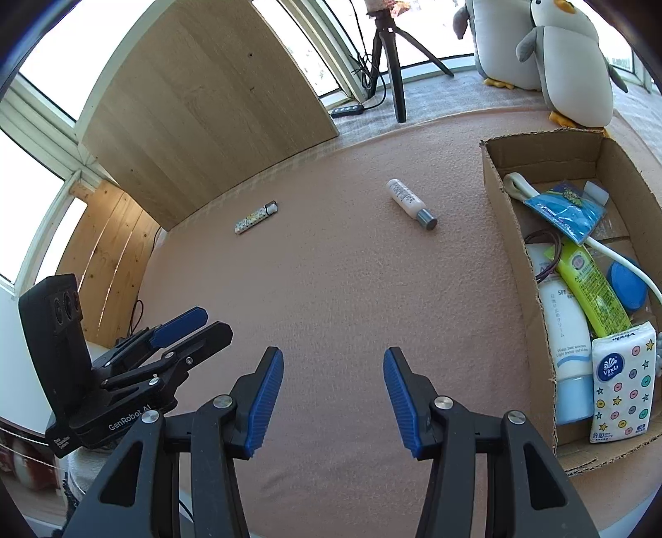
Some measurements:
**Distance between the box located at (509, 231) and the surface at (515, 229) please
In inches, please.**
1.0

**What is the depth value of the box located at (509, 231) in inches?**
6.3

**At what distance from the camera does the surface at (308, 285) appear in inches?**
11.1

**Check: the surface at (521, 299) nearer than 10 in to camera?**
Yes.

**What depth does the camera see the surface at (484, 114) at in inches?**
10.0

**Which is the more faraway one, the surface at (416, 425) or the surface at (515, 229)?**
surface at (515, 229)

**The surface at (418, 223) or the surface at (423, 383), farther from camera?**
surface at (418, 223)

